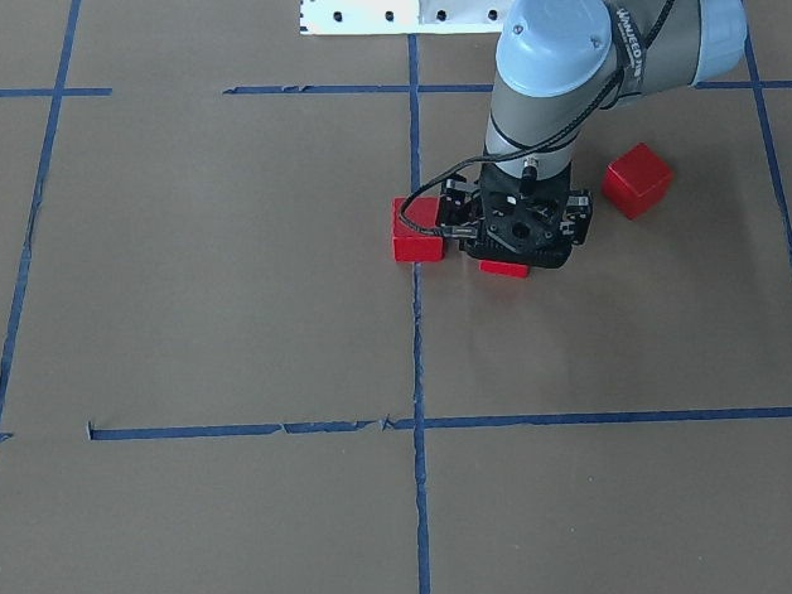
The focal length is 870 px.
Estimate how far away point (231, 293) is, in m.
0.88
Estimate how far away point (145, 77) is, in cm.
98.4
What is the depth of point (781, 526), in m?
0.81
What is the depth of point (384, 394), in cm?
84.5
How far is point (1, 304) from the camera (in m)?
0.87
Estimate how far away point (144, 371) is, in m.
0.84
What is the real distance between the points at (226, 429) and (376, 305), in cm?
18.8
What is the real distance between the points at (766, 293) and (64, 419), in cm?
70.6
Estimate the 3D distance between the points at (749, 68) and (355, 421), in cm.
61.9
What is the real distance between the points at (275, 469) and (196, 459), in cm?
7.5
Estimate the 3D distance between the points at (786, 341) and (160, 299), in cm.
63.5
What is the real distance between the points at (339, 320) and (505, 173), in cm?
25.4
